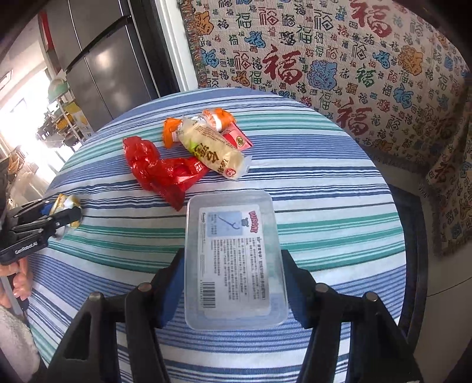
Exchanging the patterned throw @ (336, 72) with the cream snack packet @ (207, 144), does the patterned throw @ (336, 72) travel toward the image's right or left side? left
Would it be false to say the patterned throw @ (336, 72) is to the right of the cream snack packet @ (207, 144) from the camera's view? no
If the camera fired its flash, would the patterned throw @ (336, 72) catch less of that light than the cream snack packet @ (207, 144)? yes
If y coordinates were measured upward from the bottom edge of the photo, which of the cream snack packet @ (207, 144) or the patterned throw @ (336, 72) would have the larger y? the patterned throw
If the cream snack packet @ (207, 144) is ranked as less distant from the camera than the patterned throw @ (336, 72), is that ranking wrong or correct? correct
